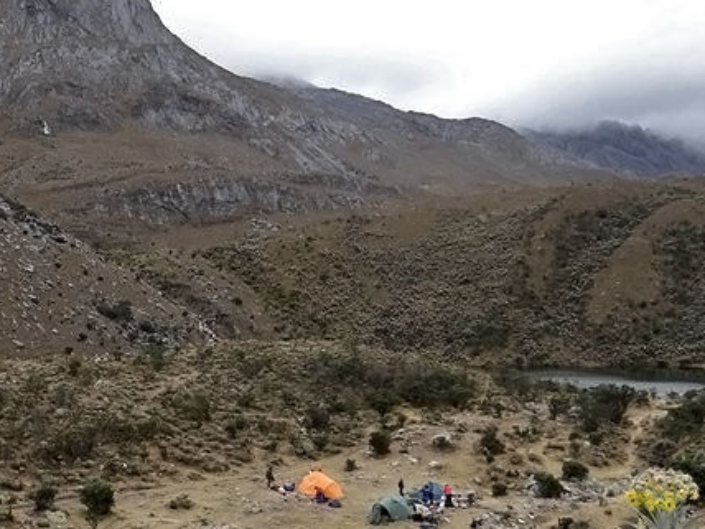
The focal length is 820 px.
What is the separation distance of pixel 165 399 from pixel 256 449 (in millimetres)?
3492

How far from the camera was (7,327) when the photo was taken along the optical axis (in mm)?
31444

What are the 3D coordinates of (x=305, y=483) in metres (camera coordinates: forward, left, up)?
(18.21, 1.06, -4.91)

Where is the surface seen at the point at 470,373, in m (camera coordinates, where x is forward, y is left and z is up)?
(37.86, -5.22, -4.95)

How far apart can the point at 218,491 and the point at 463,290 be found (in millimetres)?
49728

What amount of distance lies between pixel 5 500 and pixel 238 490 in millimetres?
5049

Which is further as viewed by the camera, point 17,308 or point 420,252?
point 420,252

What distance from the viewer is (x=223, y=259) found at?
6599cm

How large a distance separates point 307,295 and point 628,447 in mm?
38550

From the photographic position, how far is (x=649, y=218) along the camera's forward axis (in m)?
74.4

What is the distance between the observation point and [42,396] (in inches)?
860

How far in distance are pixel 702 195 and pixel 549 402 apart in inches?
2154

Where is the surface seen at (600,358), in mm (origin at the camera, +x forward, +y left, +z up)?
(59750, -17116, -6648)

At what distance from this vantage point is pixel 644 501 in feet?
11.7

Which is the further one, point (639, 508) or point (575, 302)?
point (575, 302)

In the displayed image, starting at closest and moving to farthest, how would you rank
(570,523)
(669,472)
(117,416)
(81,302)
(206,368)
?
(669,472) → (570,523) → (117,416) → (206,368) → (81,302)

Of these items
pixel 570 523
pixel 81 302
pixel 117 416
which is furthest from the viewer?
pixel 81 302

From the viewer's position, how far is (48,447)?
18.4 metres

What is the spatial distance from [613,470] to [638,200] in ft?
193

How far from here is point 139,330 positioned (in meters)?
36.5

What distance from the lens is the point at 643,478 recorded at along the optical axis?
3761mm

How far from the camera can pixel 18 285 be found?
3391 cm

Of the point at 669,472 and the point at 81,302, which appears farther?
the point at 81,302
